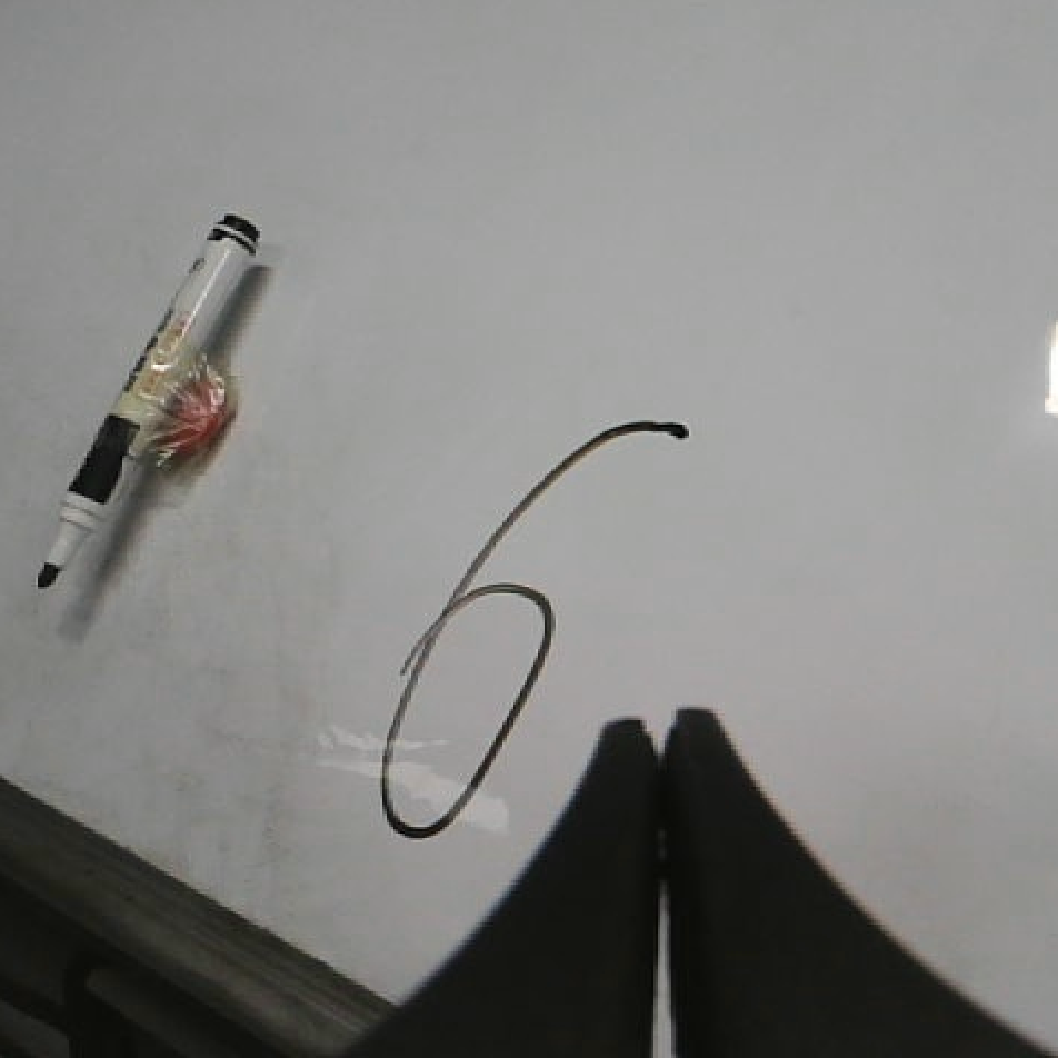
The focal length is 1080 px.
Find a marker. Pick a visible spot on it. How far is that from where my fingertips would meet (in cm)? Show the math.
Where the fingertips would meet: at (668, 797), depth: about 11.7 cm
Marker: at (176, 345), depth: about 37.5 cm
Forward = object depth - fingertip depth = 37.5 - 11.7 = 25.8 cm
Right of the fingertips: about -16.7 cm
Down from the fingertips: about -8.5 cm
Distance = sqrt(forward^2 + right^2 + down^2) = sqrt(25.8^2 + (-16.7)^2 + (-8.5)^2) = 31.9 cm
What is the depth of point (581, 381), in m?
0.329
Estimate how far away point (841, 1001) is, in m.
0.065
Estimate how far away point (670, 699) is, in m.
0.279
